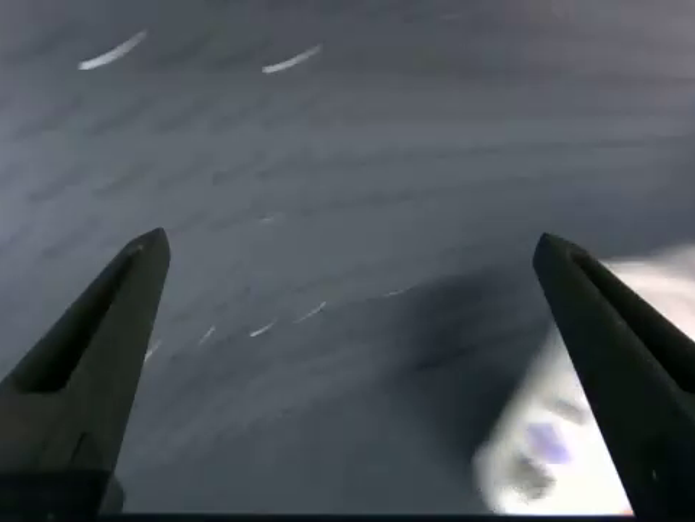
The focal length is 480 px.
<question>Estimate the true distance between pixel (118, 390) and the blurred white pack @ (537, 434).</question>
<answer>~26.4 cm</answer>
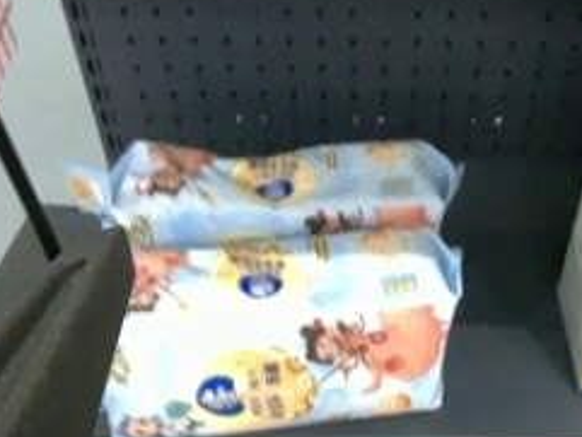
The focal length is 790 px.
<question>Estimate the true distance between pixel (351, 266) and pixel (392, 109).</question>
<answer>~25.1 cm</answer>
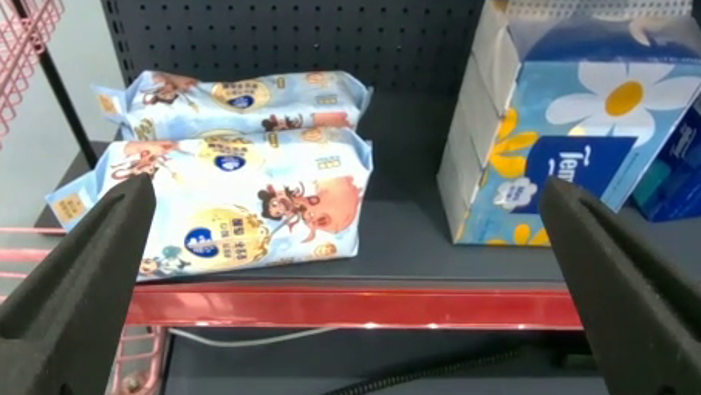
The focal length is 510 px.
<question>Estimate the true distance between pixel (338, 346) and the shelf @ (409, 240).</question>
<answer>~41.4 cm</answer>
